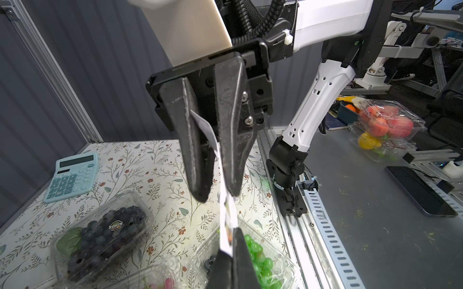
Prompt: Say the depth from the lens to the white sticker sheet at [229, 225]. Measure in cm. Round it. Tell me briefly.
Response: Approximately 8 cm.

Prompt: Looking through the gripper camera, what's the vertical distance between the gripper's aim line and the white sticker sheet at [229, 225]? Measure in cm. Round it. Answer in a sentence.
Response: Offset is 2 cm up.

